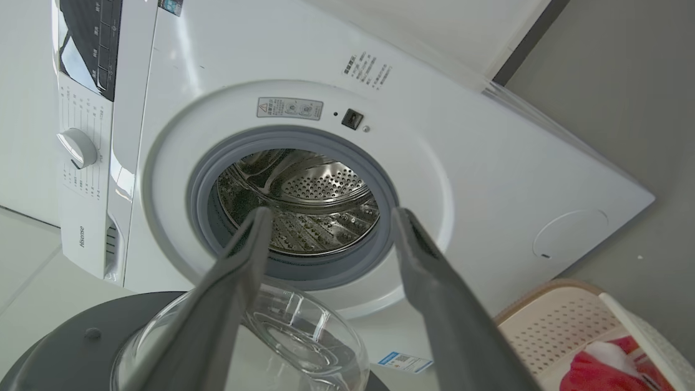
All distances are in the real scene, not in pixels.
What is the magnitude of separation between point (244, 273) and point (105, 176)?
484mm

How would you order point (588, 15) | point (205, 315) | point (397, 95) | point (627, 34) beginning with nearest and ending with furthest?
point (205, 315)
point (397, 95)
point (627, 34)
point (588, 15)

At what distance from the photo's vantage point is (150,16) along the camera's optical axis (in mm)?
312

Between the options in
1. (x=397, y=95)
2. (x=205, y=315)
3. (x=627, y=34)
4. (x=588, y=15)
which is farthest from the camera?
(x=588, y=15)

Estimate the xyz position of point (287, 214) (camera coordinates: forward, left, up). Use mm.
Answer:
(912, 181, -58)

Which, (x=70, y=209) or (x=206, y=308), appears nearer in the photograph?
(x=206, y=308)

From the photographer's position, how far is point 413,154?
42.9cm

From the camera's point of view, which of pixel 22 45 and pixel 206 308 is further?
pixel 22 45

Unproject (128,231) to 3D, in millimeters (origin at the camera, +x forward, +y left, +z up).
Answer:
(498, 373, -61)

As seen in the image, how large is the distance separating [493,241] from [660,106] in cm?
37.0

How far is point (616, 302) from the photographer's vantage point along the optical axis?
0.35 meters

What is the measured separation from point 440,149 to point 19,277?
1449 millimetres

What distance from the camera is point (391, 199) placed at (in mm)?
473

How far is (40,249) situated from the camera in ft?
3.57

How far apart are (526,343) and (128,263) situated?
27.83 inches

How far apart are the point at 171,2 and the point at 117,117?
17.0cm

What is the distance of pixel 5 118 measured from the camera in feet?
3.11

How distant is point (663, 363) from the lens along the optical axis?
11.40 inches

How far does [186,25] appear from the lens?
1.040ft

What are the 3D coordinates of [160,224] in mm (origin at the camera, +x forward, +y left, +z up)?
(503, 318, -49)

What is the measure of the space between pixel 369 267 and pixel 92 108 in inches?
18.96

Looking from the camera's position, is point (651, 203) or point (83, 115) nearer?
point (83, 115)

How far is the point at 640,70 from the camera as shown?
59.0cm
